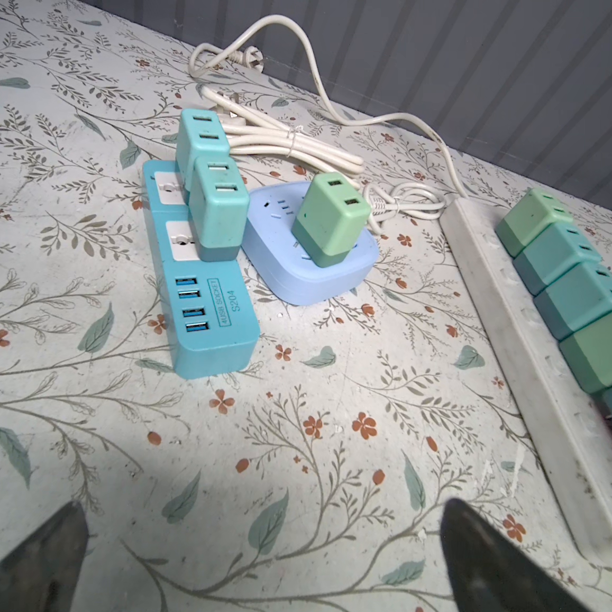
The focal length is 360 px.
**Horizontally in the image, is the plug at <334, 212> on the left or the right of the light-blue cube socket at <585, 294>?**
left

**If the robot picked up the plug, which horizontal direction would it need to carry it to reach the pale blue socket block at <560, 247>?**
right

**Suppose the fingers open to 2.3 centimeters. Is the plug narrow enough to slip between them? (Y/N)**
N

